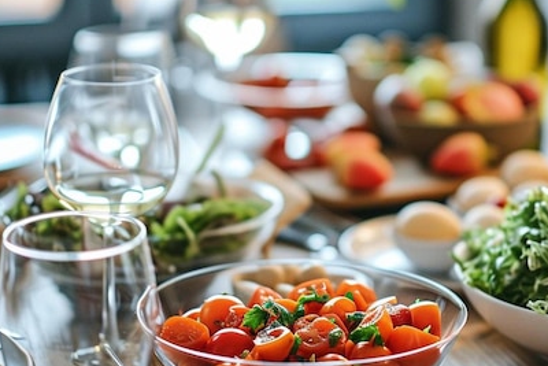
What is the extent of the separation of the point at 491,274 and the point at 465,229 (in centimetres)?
24

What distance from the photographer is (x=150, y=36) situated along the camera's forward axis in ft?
6.90

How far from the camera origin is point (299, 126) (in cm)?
237

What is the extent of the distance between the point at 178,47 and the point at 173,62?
0.24ft

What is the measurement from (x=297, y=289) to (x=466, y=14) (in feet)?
9.75

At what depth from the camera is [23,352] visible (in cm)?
93

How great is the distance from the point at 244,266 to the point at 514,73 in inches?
48.8

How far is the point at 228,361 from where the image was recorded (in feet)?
3.32

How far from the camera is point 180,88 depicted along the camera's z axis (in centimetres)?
260

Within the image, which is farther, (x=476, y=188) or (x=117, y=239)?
(x=476, y=188)

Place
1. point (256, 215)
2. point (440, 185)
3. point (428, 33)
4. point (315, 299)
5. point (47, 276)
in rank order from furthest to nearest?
point (428, 33) > point (440, 185) > point (256, 215) > point (315, 299) > point (47, 276)

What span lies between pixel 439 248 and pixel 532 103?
2.45ft

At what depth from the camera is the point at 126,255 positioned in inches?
35.5

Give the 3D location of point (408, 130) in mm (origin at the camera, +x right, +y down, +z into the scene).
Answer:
(249, -96, 2149)

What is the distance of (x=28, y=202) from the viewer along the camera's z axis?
59.7 inches

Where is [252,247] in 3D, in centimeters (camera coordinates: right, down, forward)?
(-3, 8, 150)

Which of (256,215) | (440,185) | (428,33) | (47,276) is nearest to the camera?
(47,276)

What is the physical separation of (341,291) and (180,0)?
1.37m

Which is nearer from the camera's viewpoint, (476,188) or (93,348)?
(93,348)

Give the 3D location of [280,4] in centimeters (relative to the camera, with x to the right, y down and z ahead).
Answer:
(2, -61, 400)

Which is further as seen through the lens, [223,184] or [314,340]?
[223,184]

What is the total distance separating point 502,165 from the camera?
6.95 feet

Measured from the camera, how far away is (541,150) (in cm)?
225
